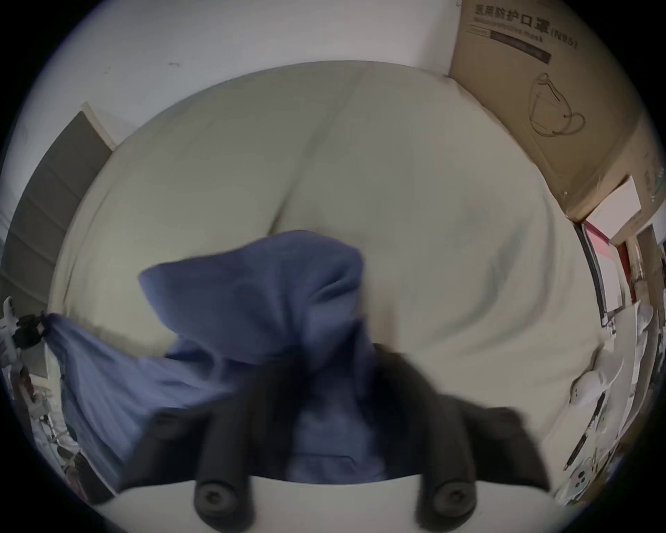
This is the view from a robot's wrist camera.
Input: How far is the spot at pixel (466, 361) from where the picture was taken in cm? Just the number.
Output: 9.6
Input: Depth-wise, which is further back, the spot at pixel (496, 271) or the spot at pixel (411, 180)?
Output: spot at pixel (411, 180)
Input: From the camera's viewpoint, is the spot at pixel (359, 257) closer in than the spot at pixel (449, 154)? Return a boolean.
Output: True
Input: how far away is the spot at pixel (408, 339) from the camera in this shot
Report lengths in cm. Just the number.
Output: 10.4
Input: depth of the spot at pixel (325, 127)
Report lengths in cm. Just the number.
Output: 18.5
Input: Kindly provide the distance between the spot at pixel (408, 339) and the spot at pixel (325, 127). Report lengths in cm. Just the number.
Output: 22.1
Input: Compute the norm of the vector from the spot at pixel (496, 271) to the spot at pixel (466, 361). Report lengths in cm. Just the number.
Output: 7.1
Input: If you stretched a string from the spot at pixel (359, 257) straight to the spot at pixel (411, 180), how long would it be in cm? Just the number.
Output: 8.8
